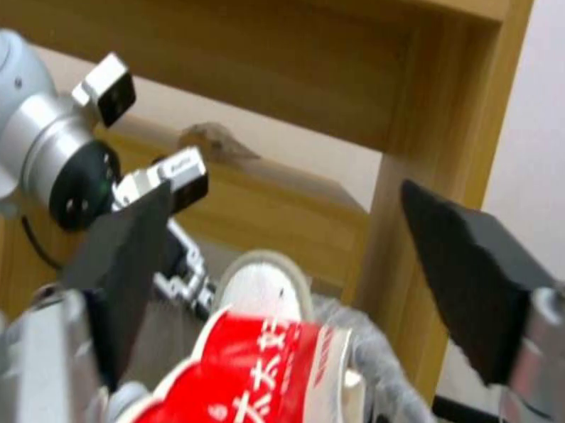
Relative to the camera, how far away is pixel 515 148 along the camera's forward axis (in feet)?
3.663

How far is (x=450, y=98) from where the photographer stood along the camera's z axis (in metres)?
0.463

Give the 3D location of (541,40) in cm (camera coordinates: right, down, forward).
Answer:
(78.0, -38.9, 107.9)

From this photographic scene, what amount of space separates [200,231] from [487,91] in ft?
1.309

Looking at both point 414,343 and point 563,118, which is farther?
point 563,118

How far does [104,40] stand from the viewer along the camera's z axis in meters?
0.675

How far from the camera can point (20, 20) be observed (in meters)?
0.667

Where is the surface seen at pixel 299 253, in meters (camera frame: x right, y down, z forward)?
(0.025, 0.048, 0.536)

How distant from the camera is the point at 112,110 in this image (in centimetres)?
27.6

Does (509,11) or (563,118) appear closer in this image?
(509,11)

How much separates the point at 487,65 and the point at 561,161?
3.152 ft

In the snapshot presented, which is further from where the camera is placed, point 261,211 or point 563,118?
point 563,118

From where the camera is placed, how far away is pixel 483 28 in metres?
0.410

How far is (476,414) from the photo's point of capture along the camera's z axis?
3.920ft

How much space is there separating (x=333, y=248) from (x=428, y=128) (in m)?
0.193

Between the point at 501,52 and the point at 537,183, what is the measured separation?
926mm

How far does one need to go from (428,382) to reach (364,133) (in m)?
0.390

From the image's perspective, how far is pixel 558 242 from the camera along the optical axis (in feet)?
3.741

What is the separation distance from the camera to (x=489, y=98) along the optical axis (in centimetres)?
39.6

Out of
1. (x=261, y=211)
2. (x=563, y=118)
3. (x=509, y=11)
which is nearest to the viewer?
(x=509, y=11)

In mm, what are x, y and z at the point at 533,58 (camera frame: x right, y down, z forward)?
(762, -351, 1086)

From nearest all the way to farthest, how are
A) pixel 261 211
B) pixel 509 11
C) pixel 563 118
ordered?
1. pixel 509 11
2. pixel 261 211
3. pixel 563 118

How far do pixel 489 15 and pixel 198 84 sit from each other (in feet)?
1.611
